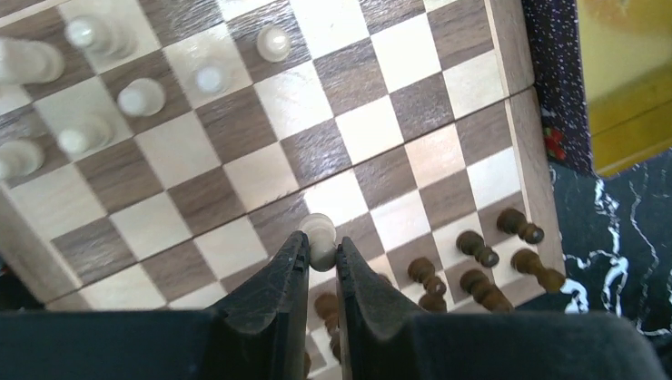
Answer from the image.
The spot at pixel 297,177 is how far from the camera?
Estimated at 20.6cm.
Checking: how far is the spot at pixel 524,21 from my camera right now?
The spot at pixel 524,21 sits about 20.6cm away.
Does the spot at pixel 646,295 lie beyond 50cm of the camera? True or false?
false
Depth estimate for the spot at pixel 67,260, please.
About 19.2cm.
